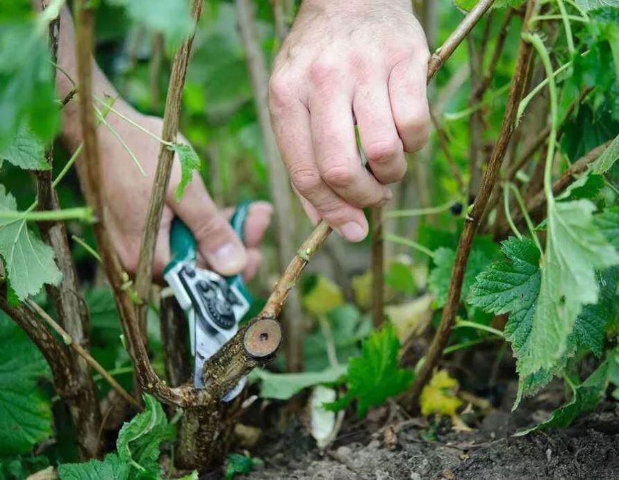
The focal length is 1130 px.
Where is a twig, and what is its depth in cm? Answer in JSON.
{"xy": [378, 267], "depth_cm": 95.7}
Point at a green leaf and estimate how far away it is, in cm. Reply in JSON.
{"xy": [511, 290], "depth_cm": 66.2}
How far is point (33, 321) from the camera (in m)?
0.712
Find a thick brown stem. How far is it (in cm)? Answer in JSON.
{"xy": [557, 187], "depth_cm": 76.3}
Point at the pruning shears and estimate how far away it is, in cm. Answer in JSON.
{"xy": [206, 296], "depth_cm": 77.2}
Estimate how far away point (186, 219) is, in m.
0.838
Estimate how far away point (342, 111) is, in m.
0.693
